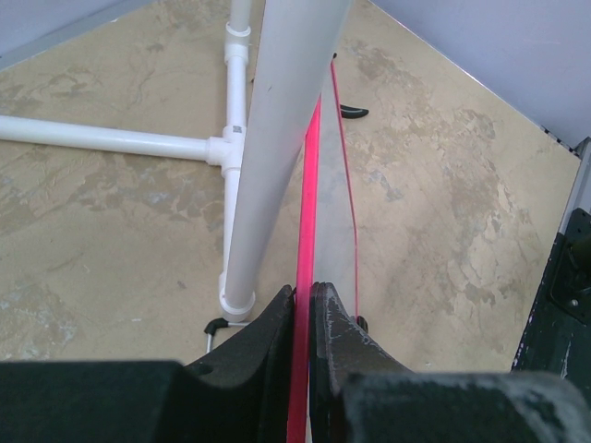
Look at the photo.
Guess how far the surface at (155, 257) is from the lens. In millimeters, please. 433 mm
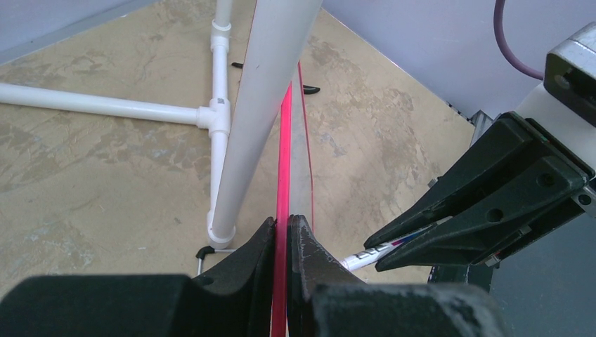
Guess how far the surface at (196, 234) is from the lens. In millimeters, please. 406 mm
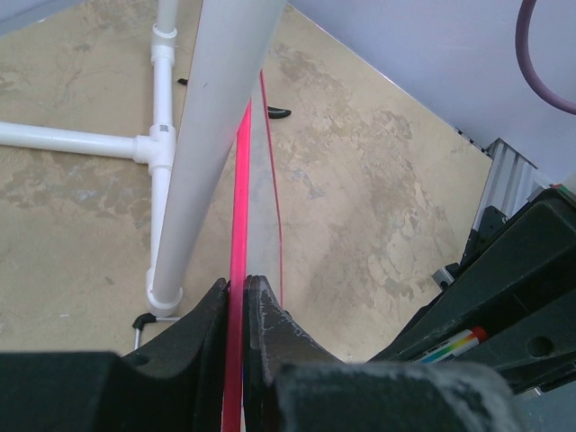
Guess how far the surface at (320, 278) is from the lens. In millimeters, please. 502 mm
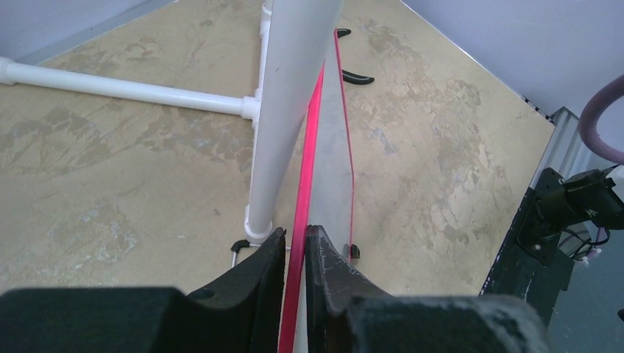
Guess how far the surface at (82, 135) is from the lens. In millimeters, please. 418 mm
